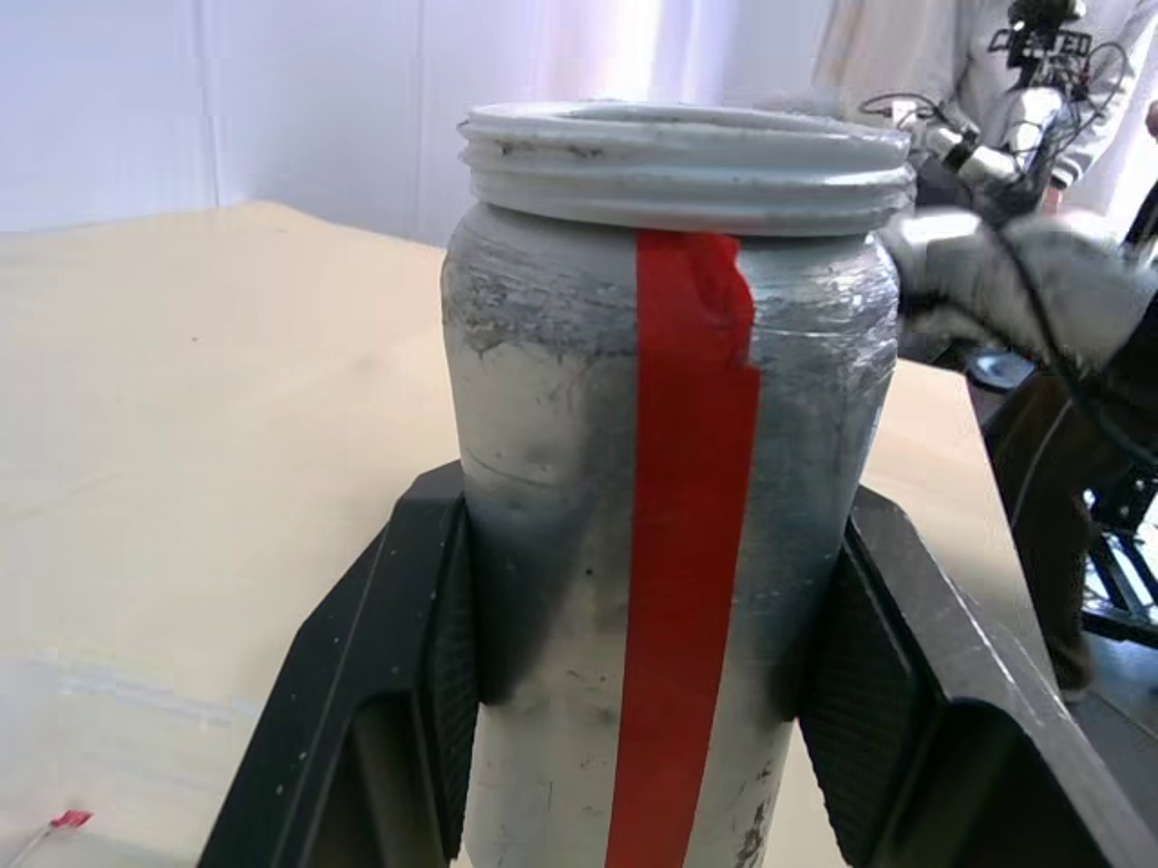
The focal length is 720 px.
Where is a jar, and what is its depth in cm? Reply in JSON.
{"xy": [670, 489], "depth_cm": 6.2}
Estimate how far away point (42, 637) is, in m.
0.22
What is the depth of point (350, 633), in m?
0.06
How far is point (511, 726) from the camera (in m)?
0.08
